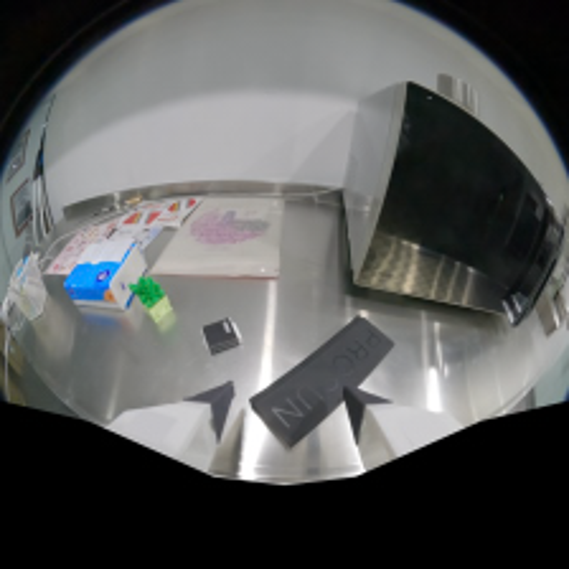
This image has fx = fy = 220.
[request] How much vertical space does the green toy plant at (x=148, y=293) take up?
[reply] 2.3 inches
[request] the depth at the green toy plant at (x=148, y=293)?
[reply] 9.4 inches
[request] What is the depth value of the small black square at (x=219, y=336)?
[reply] 9.6 inches
